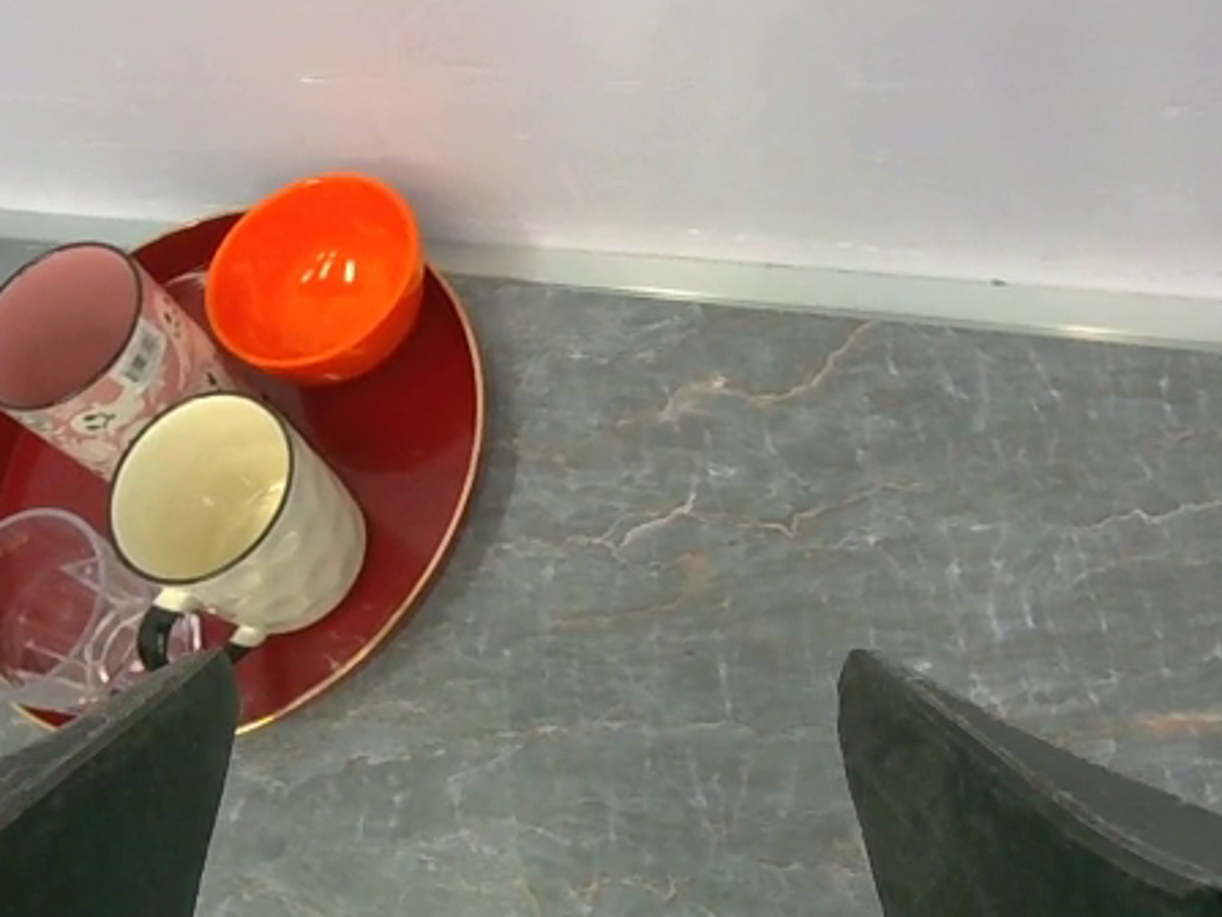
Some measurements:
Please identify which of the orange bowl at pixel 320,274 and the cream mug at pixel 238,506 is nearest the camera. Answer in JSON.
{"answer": "cream mug"}
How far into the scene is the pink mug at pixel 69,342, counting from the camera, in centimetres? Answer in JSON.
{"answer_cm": 45.7}
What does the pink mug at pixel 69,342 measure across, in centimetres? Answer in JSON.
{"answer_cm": 8.4}
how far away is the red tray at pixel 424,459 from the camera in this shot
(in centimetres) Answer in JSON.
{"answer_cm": 52.3}
